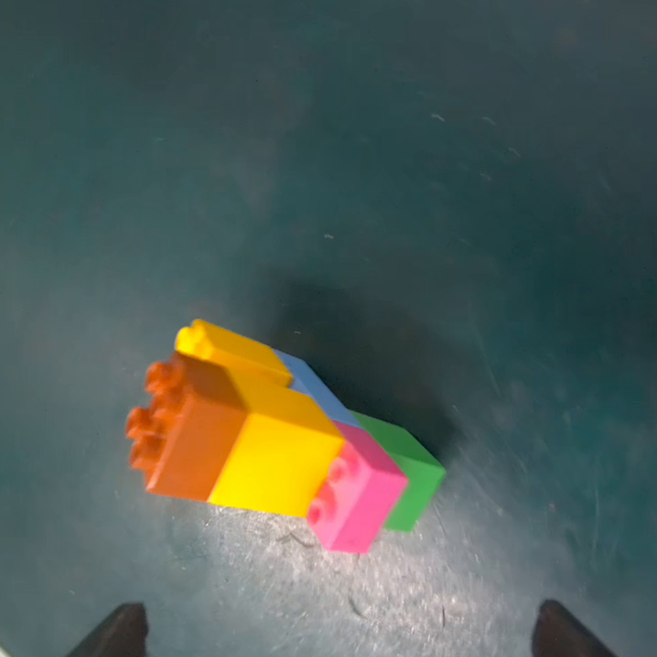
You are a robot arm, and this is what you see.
How far ahead of the fingertips is the pink brick at (360, 495), measured along the gripper's pointing direction? Approximately 5.7 centimetres.
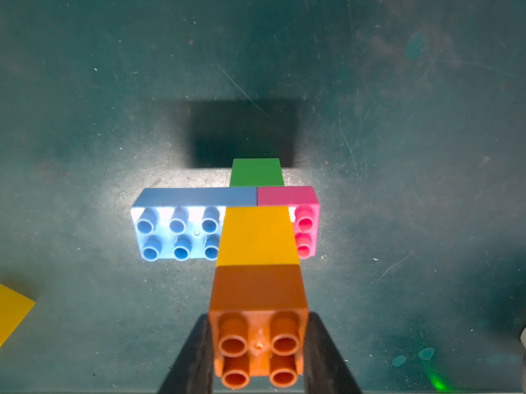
How far ahead of the fingertips is the green brick at (256, 172), measured along the gripper's pointing direction? Approximately 8.6 centimetres.
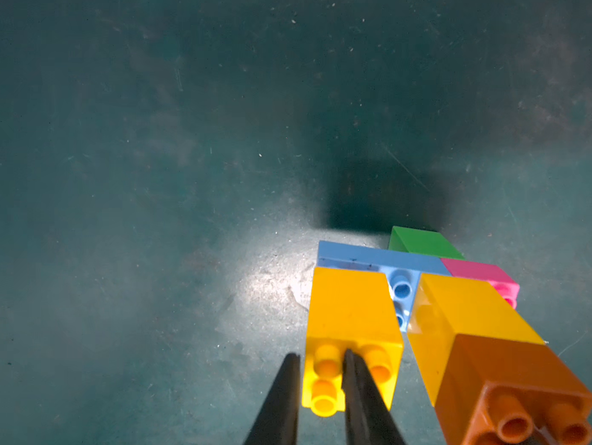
How far ahead of the fingertips is the yellow brick at (349, 303), measured along the gripper's pointing direction? Approximately 1.8 centimetres.
